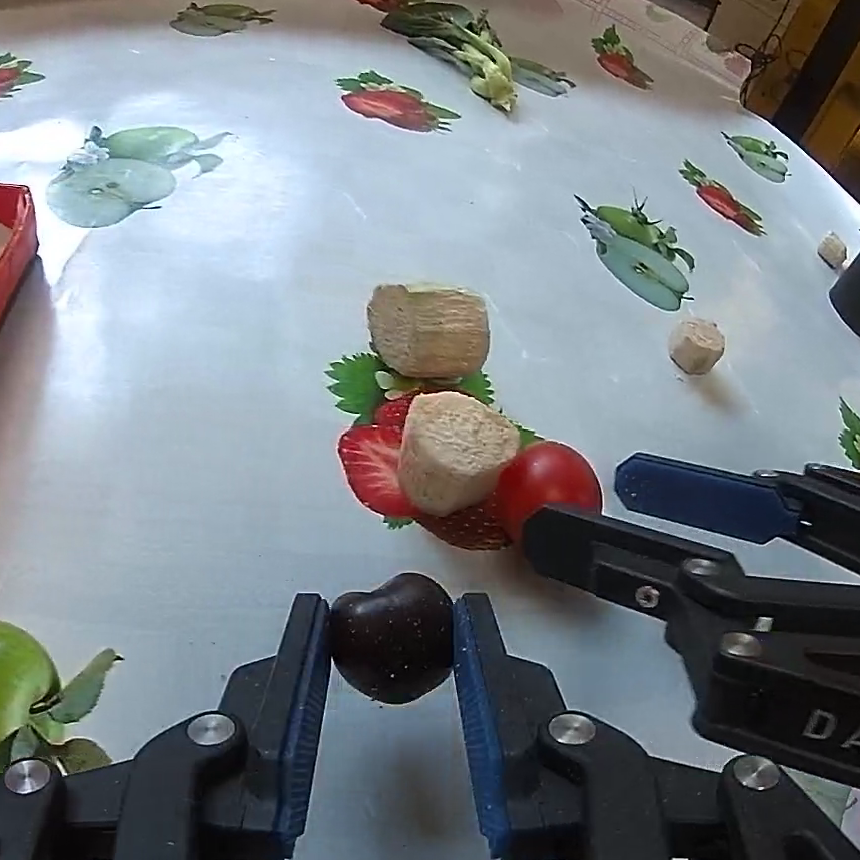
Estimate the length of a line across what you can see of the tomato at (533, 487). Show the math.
Real size ≈ 3.2 cm
Edges: (490, 502), (592, 468)
Size in pixels = √((592 − 490)² + (502 − 468)²) = 108 px
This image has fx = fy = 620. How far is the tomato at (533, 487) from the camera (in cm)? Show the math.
Depth = focal length × real size / size in pixels = 620 × 3.2 / 108 = 18.4 cm
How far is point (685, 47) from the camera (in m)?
0.544
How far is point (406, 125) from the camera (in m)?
0.327
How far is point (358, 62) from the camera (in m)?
0.381
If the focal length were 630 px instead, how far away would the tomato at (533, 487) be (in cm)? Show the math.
Depth = focal length × real size / size in pixels = 630 × 3.2 / 108 = 18.7 cm
